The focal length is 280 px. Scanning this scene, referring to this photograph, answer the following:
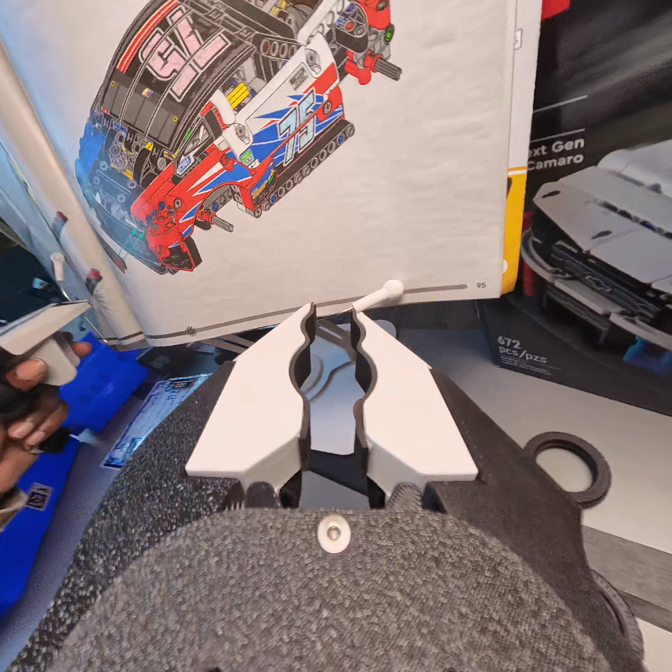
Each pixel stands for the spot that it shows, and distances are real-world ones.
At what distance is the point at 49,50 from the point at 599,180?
0.832 feet

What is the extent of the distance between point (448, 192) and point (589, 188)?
57 mm

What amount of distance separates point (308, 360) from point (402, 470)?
0.053 metres

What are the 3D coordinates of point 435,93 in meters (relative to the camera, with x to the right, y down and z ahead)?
(0.035, -0.085, 0.099)

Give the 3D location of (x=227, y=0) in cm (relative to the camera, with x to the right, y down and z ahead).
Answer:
(-4.2, -12.9, 10.8)

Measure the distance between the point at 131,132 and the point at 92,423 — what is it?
587 mm

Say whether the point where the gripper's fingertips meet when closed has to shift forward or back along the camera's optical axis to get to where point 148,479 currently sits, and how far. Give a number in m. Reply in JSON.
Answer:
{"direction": "back", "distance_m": 0.091}

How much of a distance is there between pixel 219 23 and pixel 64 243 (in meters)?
0.174

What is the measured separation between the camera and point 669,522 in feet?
0.487

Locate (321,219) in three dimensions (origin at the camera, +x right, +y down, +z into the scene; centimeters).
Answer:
(-0.7, -5.5, 13.2)

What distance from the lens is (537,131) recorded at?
10.9cm

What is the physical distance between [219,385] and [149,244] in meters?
0.130

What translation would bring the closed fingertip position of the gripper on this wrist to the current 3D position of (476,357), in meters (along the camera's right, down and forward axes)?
(0.131, 0.034, 0.110)

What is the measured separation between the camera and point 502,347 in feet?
0.732

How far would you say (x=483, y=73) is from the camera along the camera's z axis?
92 mm

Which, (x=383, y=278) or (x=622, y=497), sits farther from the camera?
(x=622, y=497)

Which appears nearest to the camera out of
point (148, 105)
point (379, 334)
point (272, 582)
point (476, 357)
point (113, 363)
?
point (272, 582)

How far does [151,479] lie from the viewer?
0.061 m

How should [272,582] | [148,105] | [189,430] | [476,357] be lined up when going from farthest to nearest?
[476,357] > [148,105] > [189,430] > [272,582]

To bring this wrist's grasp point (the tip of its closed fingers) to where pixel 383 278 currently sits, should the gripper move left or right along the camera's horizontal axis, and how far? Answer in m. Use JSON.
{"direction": "right", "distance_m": 0.023}

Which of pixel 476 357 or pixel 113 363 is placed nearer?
pixel 476 357

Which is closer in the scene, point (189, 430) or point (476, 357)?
point (189, 430)

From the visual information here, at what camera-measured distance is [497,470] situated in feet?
0.209

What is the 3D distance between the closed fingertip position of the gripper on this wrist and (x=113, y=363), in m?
0.585

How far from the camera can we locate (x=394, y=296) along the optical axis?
133mm

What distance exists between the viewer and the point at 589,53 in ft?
0.286

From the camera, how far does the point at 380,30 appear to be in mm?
97
